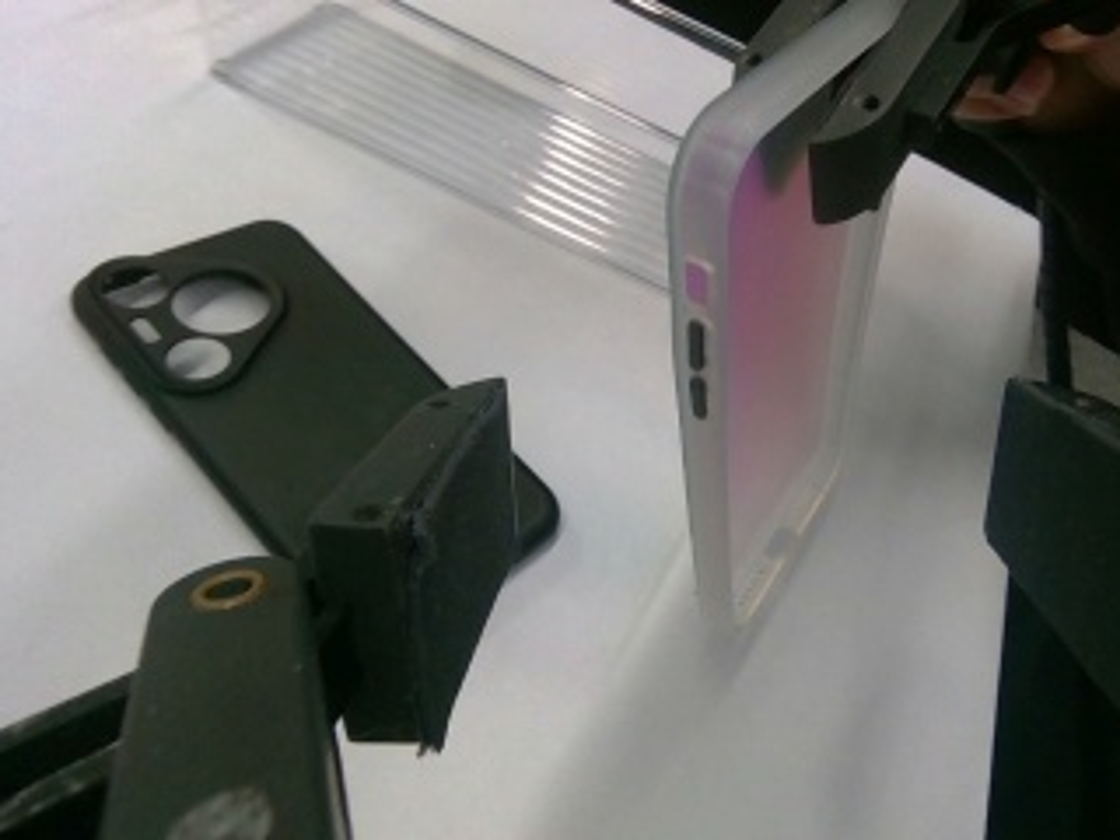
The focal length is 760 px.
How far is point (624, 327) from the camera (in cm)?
32.2
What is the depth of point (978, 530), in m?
0.317
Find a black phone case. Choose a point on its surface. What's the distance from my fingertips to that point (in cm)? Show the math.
Where the fingertips would meet: pixel (743, 433), depth ≈ 11.2 cm
Black phone case: pixel (281, 411), depth ≈ 23.9 cm
Ahead = object depth - fingertip depth = 23.9 - 11.2 = 12.7 cm
Right of the fingertips ≈ -13.4 cm
Down from the fingertips ≈ -0.5 cm
Distance = √(ahead² + right² + down²) = √(12.7² + (-13.4)² + (-0.5)²) = 18.5 cm
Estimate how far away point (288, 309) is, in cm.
26.2
